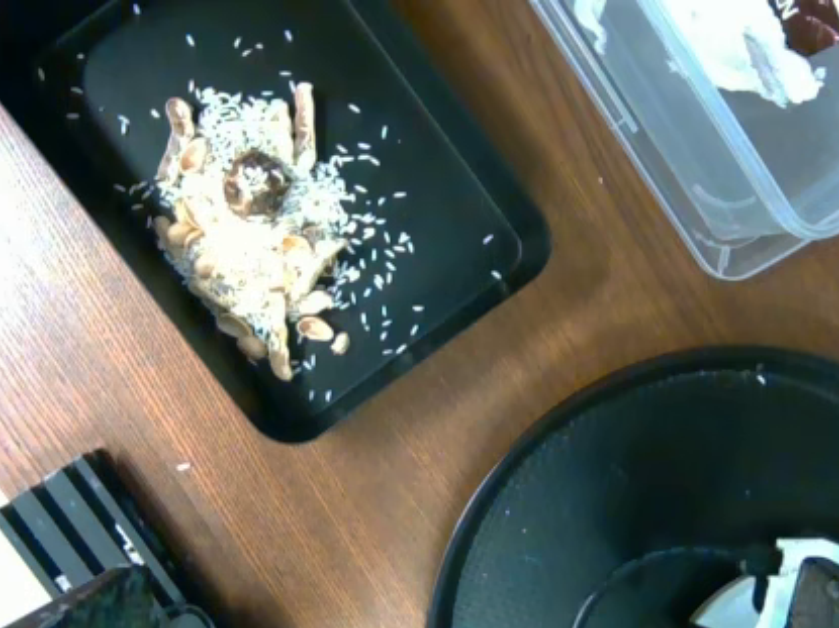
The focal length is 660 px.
**Which one's closer to the fingers, the round tray at pixel (730,445) or the black tray at pixel (47,47)?
A. the black tray B. the round tray**
B. the round tray

